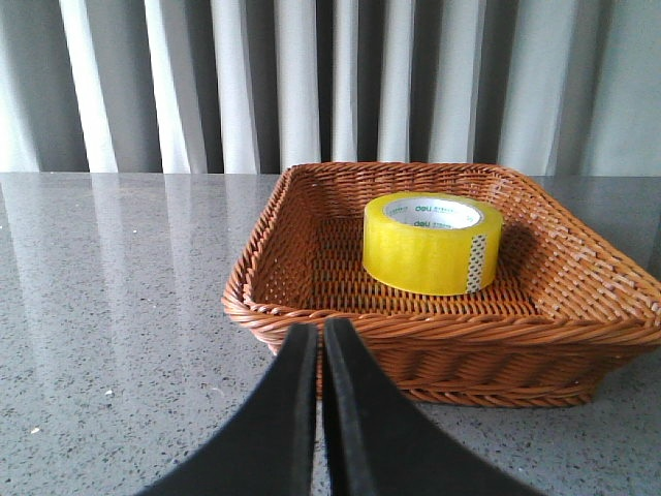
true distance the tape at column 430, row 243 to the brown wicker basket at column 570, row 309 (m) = 0.10
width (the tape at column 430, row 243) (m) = 0.10
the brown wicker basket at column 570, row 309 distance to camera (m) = 0.34
